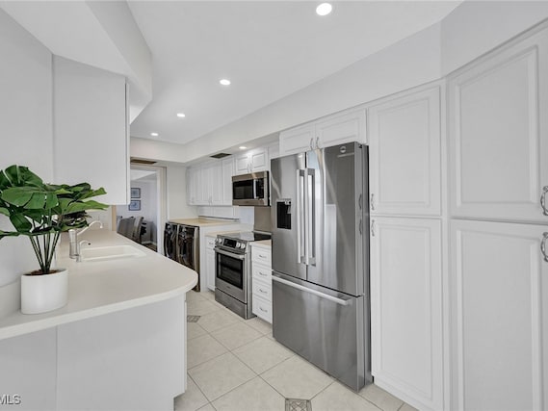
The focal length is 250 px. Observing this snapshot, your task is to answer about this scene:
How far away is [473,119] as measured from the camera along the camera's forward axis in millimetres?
1353

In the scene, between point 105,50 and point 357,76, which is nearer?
point 105,50

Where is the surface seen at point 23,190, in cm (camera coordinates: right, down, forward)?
(-77, -5, 72)

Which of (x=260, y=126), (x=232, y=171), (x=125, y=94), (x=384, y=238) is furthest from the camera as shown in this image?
(x=232, y=171)

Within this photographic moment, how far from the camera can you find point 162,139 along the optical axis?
13.1 ft

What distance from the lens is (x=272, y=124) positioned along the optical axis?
8.61 feet

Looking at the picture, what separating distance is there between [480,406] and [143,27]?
111 inches

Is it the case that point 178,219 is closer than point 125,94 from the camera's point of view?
No

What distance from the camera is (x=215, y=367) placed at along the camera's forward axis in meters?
2.02

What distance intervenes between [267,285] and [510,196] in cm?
211

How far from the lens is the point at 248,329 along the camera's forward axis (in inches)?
105

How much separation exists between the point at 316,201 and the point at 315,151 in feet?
1.31

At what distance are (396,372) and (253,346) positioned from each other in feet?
3.99

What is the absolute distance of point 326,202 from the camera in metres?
1.93

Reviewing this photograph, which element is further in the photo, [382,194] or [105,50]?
[382,194]

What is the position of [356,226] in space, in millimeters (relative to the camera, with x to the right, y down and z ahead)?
(574, 149, 1774)

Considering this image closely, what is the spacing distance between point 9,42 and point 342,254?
6.63ft

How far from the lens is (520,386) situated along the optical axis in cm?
119

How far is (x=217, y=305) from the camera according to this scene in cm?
331

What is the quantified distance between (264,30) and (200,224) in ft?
9.81

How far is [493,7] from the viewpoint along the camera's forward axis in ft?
4.04

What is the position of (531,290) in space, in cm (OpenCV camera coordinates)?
(111, 37, 114)

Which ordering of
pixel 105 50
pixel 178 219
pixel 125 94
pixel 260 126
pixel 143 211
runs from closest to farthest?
pixel 105 50, pixel 125 94, pixel 260 126, pixel 178 219, pixel 143 211
